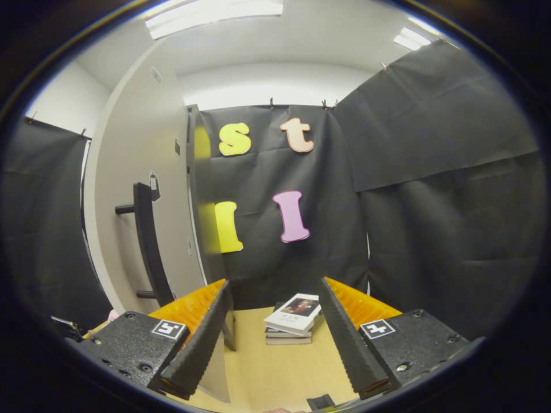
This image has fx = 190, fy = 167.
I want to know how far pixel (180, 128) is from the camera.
About 0.420m.
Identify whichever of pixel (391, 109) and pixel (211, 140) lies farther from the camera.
Pixel (211, 140).
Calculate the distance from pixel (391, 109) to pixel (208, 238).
About 1.013m.
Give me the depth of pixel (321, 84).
About 1.043m.
